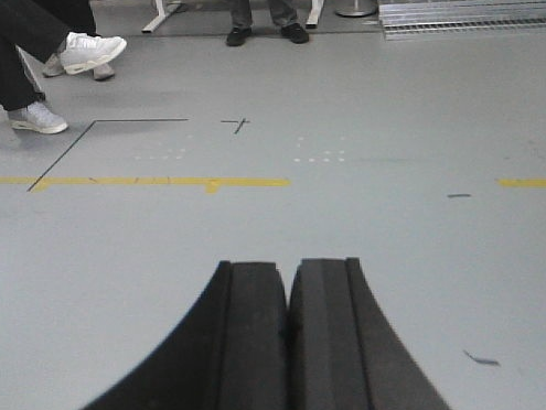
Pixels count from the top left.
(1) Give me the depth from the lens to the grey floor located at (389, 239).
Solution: That's 150.2 cm.
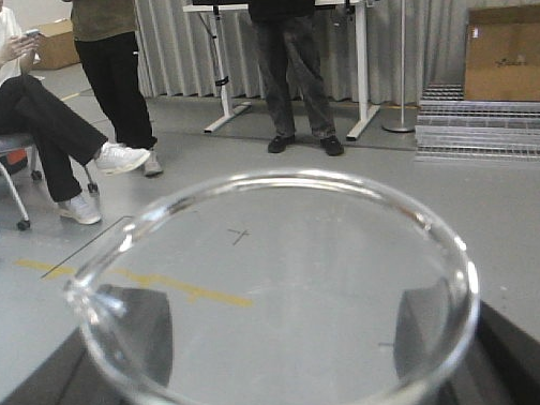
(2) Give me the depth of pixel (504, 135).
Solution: That's 281.1 cm.
